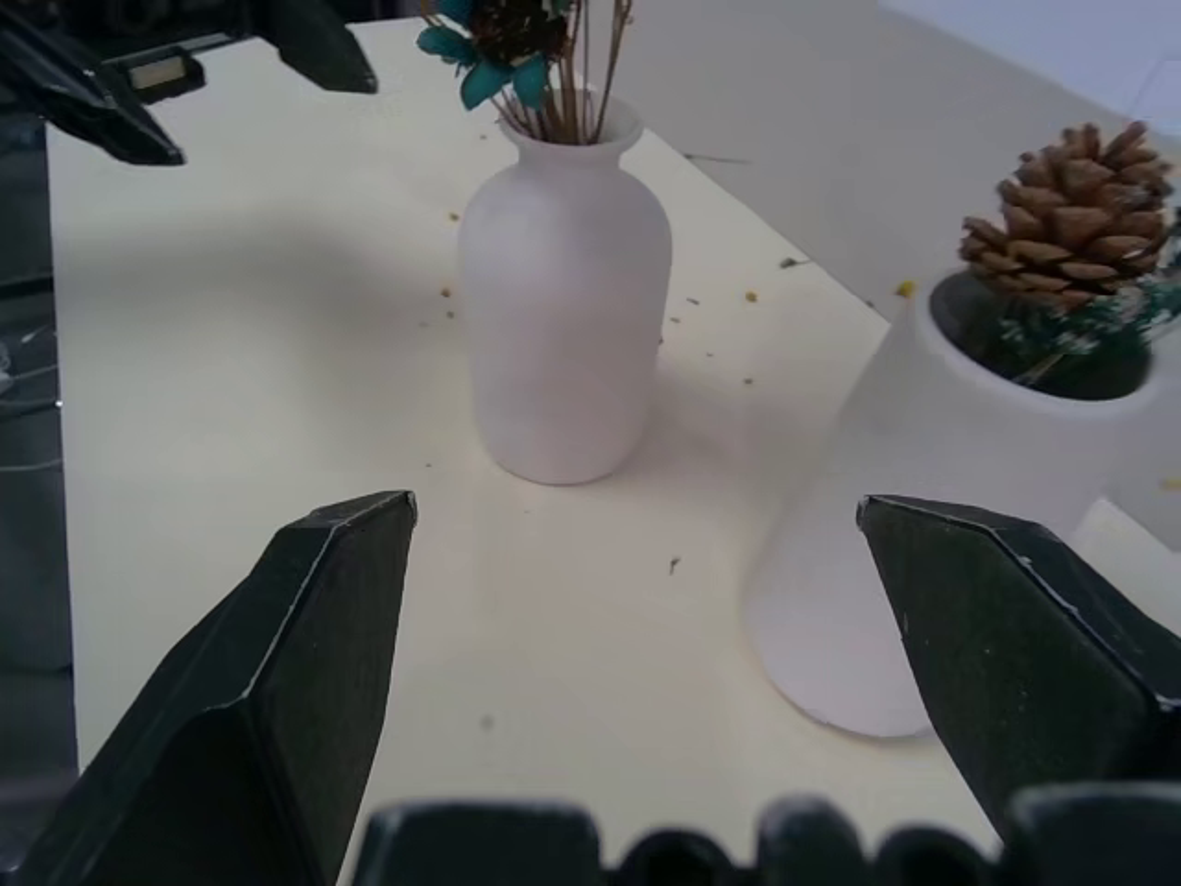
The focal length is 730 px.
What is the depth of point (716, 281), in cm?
42.3
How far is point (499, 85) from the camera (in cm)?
20.2
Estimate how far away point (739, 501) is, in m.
0.311
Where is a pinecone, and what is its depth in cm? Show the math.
Position in the image: (1084, 231)
Endpoints: (1032, 153), (1111, 292)
Size in the image = sqrt((1111 - 1032)**2 + (292 - 153)**2) = 160 px
Real size ~ 3.5 cm
Depth = focal length * real size / size in the image = 730 * 3.5 / 160 = 16.0 cm
